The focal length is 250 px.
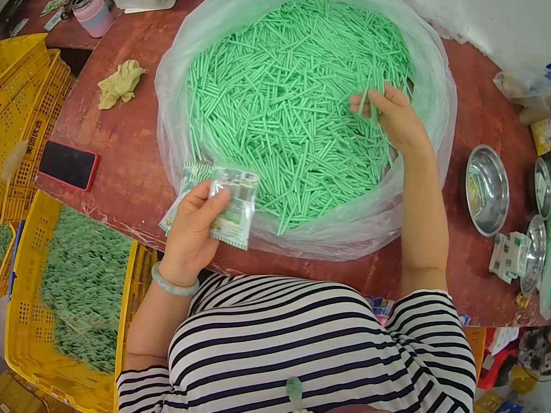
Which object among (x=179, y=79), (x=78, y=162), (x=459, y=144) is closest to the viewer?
(x=179, y=79)

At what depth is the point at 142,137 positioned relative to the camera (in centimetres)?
40.7

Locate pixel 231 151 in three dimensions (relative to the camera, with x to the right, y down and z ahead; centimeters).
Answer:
(-6.7, -8.4, 37.7)

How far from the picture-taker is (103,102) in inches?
15.08

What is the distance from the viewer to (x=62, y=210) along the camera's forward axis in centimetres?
60.0

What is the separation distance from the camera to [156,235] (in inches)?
15.90

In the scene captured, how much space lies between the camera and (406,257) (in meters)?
0.380

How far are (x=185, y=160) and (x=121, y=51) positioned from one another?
316 millimetres

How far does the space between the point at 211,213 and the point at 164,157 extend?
16.1 cm

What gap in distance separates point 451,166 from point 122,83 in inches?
28.32

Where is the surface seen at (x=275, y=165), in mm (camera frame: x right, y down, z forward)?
(0, -61, 377)

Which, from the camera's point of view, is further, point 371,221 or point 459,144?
point 459,144

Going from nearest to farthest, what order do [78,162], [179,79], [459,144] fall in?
[179,79] < [78,162] < [459,144]

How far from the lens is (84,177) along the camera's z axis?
1.223ft

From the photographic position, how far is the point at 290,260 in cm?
42.9

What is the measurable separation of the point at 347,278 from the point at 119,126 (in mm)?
514

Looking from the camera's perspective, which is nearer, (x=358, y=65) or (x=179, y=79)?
(x=179, y=79)

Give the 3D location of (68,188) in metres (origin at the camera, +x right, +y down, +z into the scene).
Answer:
(-0.403, -0.029, 0.373)

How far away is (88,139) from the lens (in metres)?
0.388

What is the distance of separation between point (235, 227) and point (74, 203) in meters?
0.348

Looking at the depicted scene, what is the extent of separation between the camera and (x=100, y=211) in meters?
0.387

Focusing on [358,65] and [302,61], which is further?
[358,65]

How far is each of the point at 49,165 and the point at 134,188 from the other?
0.234 meters
